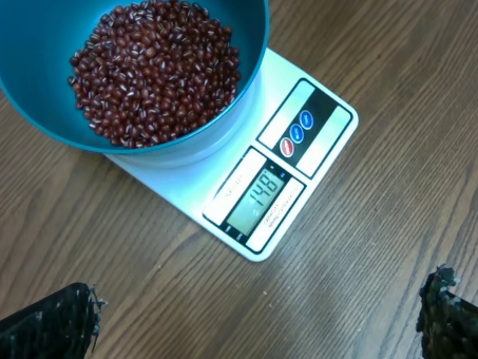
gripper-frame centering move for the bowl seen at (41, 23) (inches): left by 6, up by 3
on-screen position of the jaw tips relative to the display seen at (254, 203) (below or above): below
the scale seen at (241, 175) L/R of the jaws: left
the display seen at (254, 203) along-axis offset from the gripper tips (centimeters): 16
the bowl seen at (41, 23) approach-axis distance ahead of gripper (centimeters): 18
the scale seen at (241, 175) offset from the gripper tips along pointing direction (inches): 7
